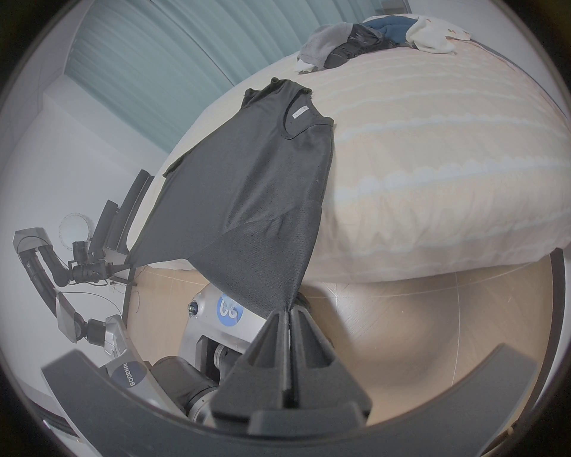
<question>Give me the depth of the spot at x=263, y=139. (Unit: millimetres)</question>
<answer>238 mm</answer>
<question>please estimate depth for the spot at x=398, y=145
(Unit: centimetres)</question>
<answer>12.3 cm</answer>
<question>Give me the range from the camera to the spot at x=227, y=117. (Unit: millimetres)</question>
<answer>473 mm</answer>
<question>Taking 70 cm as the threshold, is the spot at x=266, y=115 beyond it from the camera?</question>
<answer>No</answer>
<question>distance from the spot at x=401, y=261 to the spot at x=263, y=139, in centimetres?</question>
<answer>27.3 cm</answer>
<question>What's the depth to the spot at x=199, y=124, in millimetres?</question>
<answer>778 mm</answer>
